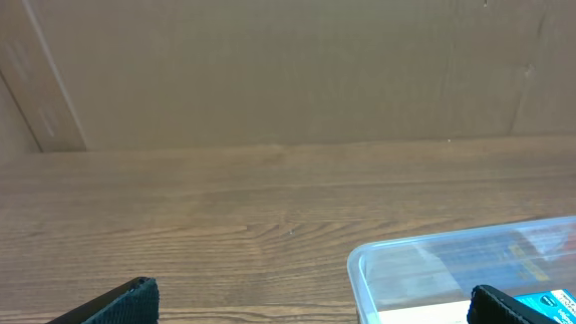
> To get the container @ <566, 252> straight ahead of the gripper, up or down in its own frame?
Shift down.
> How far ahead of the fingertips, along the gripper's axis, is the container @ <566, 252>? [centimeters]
About 13 centimeters, forward only.
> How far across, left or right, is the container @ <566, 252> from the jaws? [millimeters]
Best guess: 198 millimeters right.
